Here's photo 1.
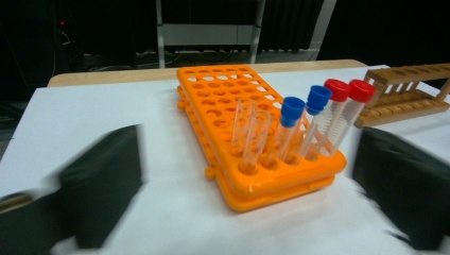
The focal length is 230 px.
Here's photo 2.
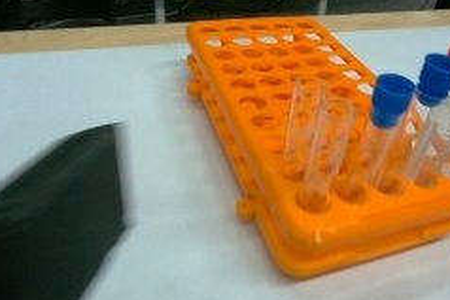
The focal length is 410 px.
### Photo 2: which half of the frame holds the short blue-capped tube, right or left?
right

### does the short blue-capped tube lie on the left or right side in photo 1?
right

